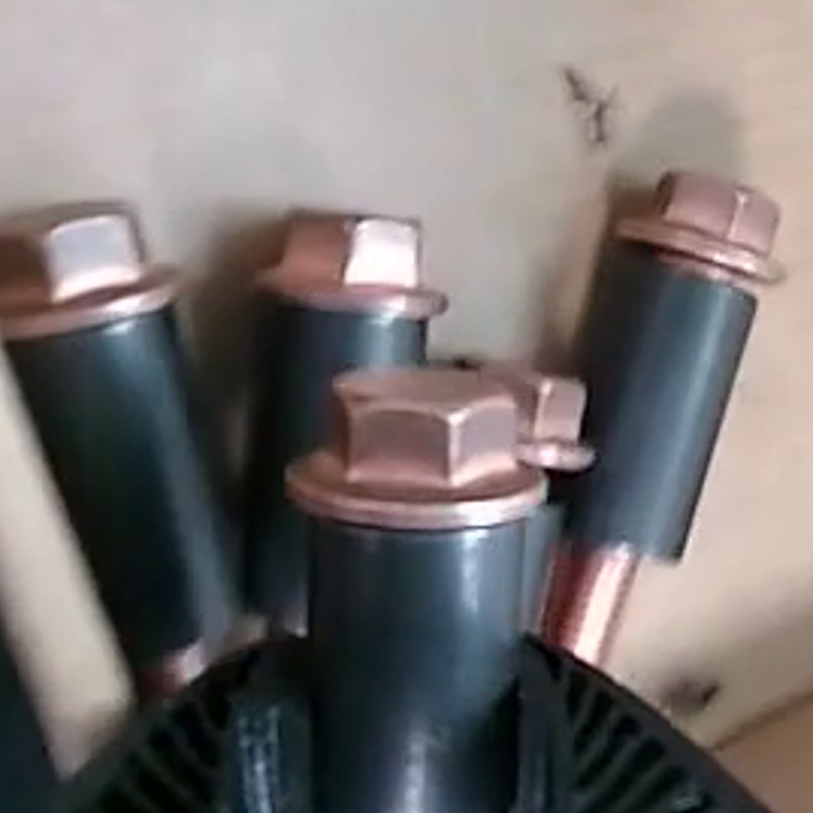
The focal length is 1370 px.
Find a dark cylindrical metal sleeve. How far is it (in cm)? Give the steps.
Position in the image: (412, 608)
Opposite edges: (312, 723), (512, 728)
Apparent size = sqrt((512 - 312)^2 + (728 - 723)^2) = 200 px
Real size: about 1.8 cm
Distance = focal length * real size / apparent size = 1370 * 1.8 / 200 = 12.3 cm
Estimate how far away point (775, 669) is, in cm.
22.2
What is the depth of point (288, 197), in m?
0.163
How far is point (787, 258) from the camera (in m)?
0.206
